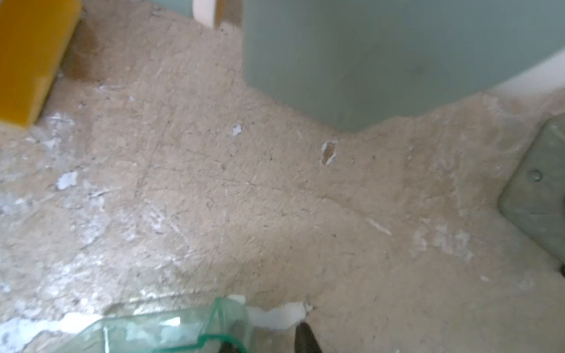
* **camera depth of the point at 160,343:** 9.2 centimeters
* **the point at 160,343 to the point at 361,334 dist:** 8.1 centimeters
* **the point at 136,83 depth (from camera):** 9.6 centimeters
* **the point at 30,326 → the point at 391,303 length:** 14.1 centimeters
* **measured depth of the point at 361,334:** 10.6 centimeters
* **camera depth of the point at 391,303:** 10.9 centimeters
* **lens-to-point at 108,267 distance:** 9.1 centimeters
